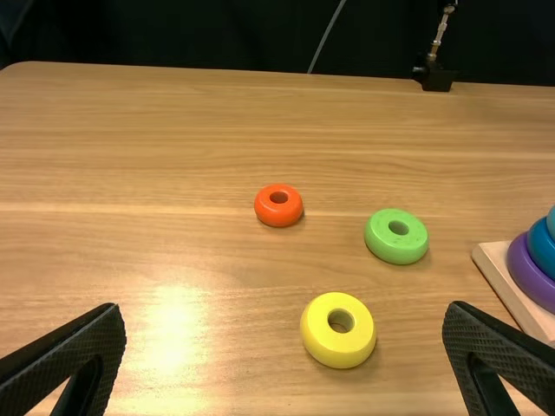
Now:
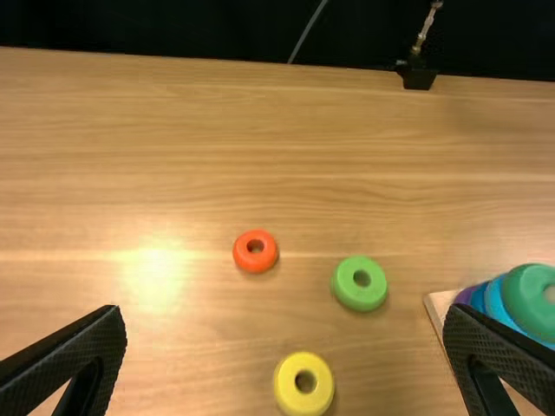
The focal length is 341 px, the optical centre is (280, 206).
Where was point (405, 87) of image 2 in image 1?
[424, 89]
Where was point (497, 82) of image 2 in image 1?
[516, 87]
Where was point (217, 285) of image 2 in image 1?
[237, 237]
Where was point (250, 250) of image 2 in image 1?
[273, 200]
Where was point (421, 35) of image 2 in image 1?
[435, 41]
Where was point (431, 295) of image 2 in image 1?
[481, 245]
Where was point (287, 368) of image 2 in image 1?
[318, 307]
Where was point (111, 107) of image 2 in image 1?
[138, 100]
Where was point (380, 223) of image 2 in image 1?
[411, 190]
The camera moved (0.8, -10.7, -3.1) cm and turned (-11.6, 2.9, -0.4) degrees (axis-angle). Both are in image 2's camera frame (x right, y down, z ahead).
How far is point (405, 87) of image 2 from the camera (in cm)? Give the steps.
In image 1: (424, 89)
Lens distortion: small
Without the rotation = (424, 89) rotated by (11.6, -2.9, 0.4) degrees = (418, 9)
Parallax in y = 9 − 87 = -78 px
Pixels from centre = 9 − 206 = -197 px
Depth = (focal length × move down − pixels from centre × move ahead) / parallax = (341 × (-10.7) − (-197) × (-3.1)) / (-78) = (-3648.7 − 610.7) / (-78) = -4259.4 / (-78) = 54.6 cm
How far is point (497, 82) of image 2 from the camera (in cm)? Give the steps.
In image 1: (516, 87)
Lens distortion: small
Without the rotation = (516, 87) rotated by (11.6, -2.9, 0.4) degrees = (513, 10)
Parallax in y = 10 − 82 = -72 px
Pixels from centre = 10 − 206 = -196 px
Depth = (focal length × move down − pixels from centre × move ahead) / parallax = (341 × (-10.7) − (-196) × (-3.1)) / (-72) = (-3648.7 − 607.6) / (-72) = -4256.3 / (-72) = 59.1 cm
